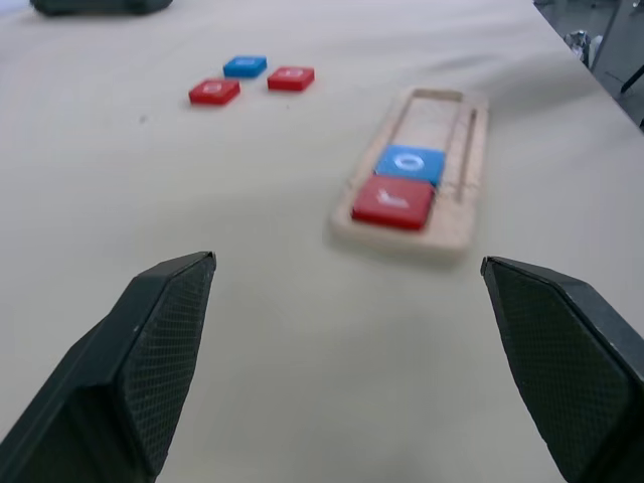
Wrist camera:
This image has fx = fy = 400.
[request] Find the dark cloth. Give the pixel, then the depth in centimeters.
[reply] No dark cloth in view, so I can't say.
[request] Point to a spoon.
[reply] I can't tell, because I don't see any spoon.
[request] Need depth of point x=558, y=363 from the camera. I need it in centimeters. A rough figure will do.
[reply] The camera sees point x=558, y=363 at a depth of 7 centimetres.
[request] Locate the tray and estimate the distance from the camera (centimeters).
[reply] x=459, y=172, 18 centimetres
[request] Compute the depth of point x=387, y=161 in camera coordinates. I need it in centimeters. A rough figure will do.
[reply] Point x=387, y=161 sits 18 centimetres from the camera.
